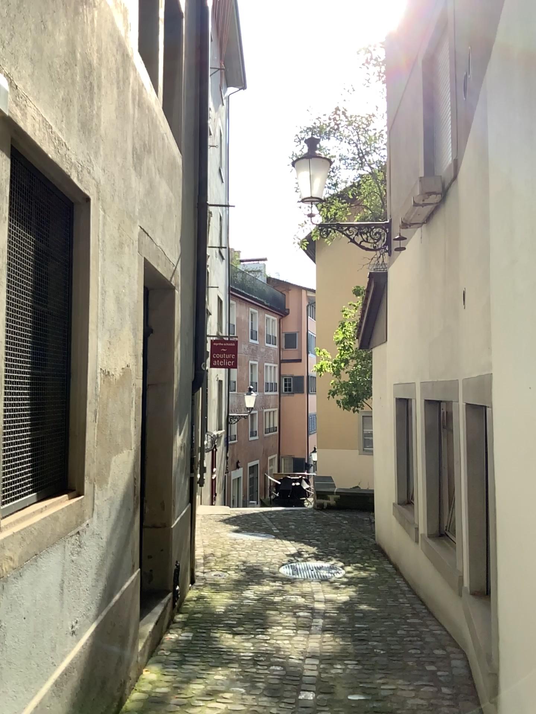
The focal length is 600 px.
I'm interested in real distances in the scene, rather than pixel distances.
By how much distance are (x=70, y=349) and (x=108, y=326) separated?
1.28 feet

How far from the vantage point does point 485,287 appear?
2.83 m

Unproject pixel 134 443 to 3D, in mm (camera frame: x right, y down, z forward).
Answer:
(-765, 502, 3373)

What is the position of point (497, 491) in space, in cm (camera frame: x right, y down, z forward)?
(87, 52, 228)

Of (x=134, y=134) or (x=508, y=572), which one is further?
(x=134, y=134)

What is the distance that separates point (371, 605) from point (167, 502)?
6.16 feet

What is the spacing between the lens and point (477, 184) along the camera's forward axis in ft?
10.4

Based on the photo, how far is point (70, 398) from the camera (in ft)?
8.31

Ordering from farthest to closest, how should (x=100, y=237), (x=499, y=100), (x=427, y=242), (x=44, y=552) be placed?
(x=427, y=242), (x=100, y=237), (x=499, y=100), (x=44, y=552)

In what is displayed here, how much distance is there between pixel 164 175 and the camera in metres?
4.41

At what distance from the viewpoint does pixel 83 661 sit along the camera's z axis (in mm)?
2551

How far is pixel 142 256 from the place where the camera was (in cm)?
379

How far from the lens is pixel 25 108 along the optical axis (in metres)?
1.96

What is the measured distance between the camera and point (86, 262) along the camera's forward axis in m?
2.67

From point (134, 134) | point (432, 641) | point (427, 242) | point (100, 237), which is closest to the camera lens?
point (100, 237)

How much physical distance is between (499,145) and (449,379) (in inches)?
80.8

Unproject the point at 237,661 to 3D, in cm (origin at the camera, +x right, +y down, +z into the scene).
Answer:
(-20, 193, 374)

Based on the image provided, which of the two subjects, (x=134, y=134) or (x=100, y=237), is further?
(x=134, y=134)

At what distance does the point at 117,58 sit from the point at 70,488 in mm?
2270

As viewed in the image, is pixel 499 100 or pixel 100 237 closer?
pixel 499 100

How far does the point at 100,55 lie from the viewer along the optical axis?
2850mm

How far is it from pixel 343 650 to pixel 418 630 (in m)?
0.69

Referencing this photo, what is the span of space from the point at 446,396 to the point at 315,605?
2.08 meters
